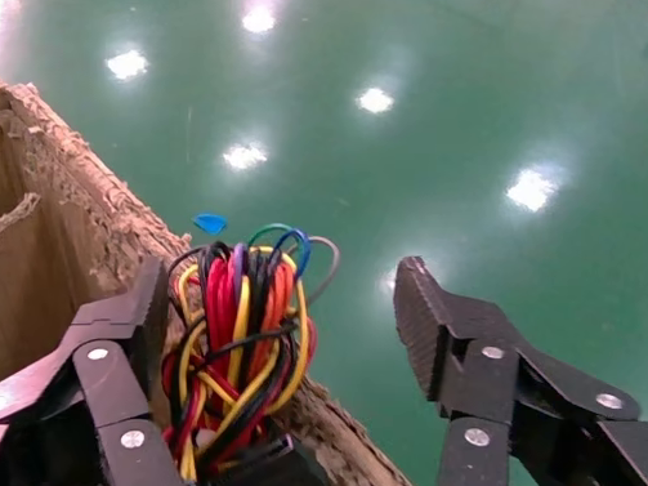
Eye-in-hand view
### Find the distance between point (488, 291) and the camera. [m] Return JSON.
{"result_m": 1.47}

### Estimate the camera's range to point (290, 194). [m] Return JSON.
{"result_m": 1.56}

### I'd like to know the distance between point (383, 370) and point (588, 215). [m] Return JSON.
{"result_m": 0.89}

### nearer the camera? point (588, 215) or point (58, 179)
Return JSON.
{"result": "point (58, 179)"}

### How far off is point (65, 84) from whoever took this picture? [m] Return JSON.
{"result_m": 1.70}

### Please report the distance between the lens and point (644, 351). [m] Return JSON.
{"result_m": 1.45}

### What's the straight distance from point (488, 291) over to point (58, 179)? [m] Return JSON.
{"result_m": 1.37}

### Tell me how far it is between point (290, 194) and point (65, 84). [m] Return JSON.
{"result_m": 0.82}

